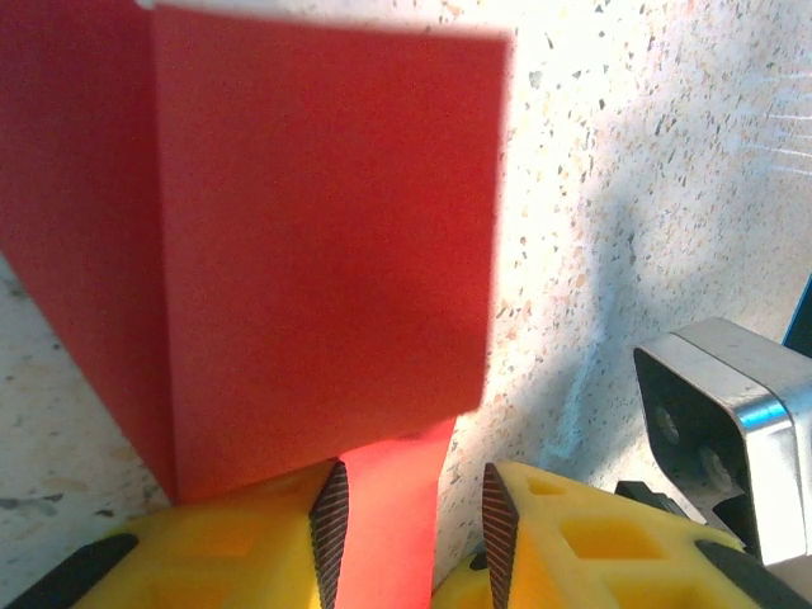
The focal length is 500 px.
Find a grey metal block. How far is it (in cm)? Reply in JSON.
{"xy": [723, 433], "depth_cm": 9.8}
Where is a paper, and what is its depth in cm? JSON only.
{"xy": [317, 254], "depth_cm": 6.9}
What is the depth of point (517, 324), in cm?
12.0
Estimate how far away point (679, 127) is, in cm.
14.6
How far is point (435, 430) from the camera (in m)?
0.108
